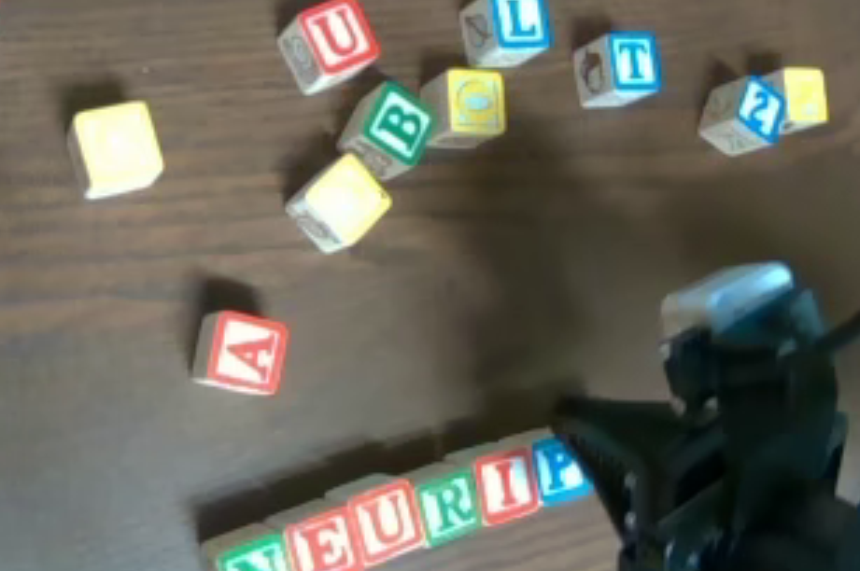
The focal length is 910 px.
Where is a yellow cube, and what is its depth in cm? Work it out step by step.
Location: (113, 146)
Opposite edges: (104, 107), (125, 191)
Apparent size = √((125 - 104)² + (191 - 107)²) = 87 px
Actual size ≈ 3.4 cm
Depth = focal length × actual size / apparent size = 910 × 3.4 / 87 = 35.6 cm
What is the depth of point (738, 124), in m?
0.491
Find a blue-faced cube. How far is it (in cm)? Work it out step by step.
Location: (617, 71)
Opposite edges: (575, 77), (660, 60)
Apparent size = √((660 - 575)² + (77 - 60)²) = 87 px
Actual size ≈ 4.3 cm
Depth = focal length × actual size / apparent size = 910 × 4.3 / 87 = 45.0 cm
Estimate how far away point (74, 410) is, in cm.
37.9
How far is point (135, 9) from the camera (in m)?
0.401
